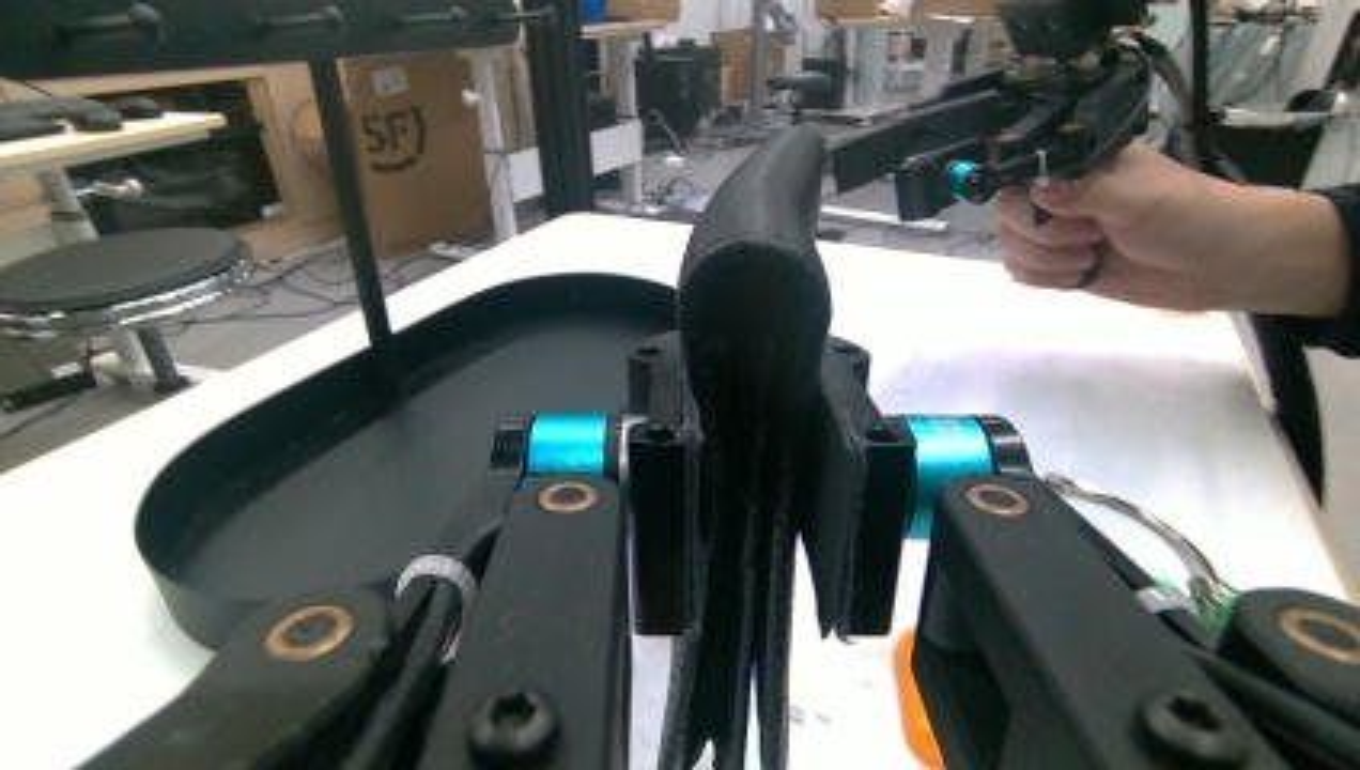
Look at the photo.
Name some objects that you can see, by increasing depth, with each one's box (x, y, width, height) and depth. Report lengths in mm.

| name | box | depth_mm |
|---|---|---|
| orange plastic object | [895, 632, 51, 138] | 201 |
| black round stool | [0, 228, 253, 163] | 876 |
| brown cardboard box | [343, 51, 148, 206] | 2408 |
| brown cardboard box | [709, 29, 77, 70] | 4555 |

